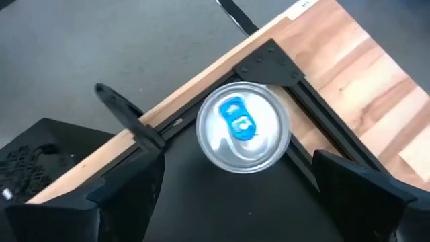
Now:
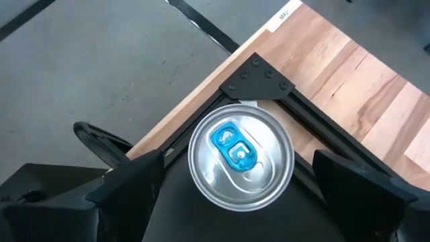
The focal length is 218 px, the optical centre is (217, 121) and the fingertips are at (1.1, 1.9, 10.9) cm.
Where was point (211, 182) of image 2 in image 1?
[214, 146]
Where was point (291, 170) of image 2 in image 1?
[284, 144]
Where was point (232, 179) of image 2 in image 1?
[234, 146]
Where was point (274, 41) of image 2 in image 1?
[292, 29]
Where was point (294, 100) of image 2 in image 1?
[302, 89]
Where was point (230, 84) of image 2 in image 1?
[244, 66]
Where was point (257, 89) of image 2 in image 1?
[268, 74]
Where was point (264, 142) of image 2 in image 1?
[264, 119]
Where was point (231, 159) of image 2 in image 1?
[234, 129]
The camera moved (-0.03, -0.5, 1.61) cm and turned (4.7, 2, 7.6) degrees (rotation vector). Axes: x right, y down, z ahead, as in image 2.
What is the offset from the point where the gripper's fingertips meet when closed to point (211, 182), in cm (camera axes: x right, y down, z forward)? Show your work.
In image 1: (214, 146)
Lens distortion: small
Corrected for the turn = (214, 146) rotated by (-4.7, -2, -7.6) degrees = (211, 165)
Shift in y = 165 - 182 = -17 px
Pixels from centre = 165 - 121 = 44 px
Depth = (focal length × move down - pixels from centre × move ahead) / shift = (218 × (-0.5) - 44 × 1.61) / (-17) = (-109 - 70.84) / (-17) = -179.84 / (-17) = 10.6 cm
Right of the camera = (x - centre x) × depth / focal length = (211 - 217) × 10.6 / 218 = -0.3 cm
Down from the camera = (y - centre y) × depth / focal length = (182 - 121) × 10.6 / 218 = 3.0 cm
From the fingertips = (right, down, depth) - fingertips = (-0.3, 3.0, 10.6) - (1.1, 1.9, 10.9) = (-1.4, 1.1, -0.3) cm
Would closing now pinch that exact spot? yes
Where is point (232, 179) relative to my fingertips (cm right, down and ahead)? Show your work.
In image 1: (234, 146)
Lens distortion: small
Corrected for the turn = (234, 146) rotated by (-4.7, -2, -7.6) degrees = (231, 162)
Shift in y = 162 - 179 = -17 px
Pixels from centre = 162 - 121 = 41 px
Depth = (focal length × move down - pixels from centre × move ahead) / shift = (218 × (-0.5) - 41 × 1.61) / (-17) = (-109 - 66.01) / (-17) = -175.01 / (-17) = 10.3 cm
Right of the camera = (x - centre x) × depth / focal length = (232 - 217) × 10.3 / 218 = 0.7 cm
Down from the camera = (y - centre y) × depth / focal length = (179 - 121) × 10.3 / 218 = 2.7 cm
From the fingertips = (right, down, depth) - fingertips = (0.7, 2.7, 10.3) - (1.1, 1.9, 10.9) = (-0.4, 0.8, -0.6) cm
Would closing now pinch that exact spot? yes
